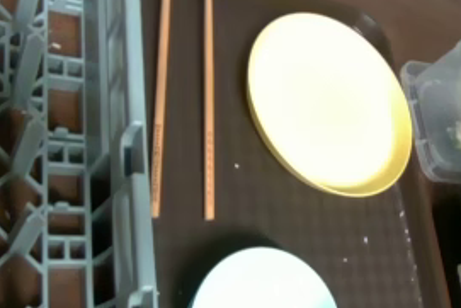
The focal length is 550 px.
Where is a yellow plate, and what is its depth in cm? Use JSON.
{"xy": [325, 92], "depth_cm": 52.8}
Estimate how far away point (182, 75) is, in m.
0.46
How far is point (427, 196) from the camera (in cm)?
56.2
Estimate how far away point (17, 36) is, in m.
0.38
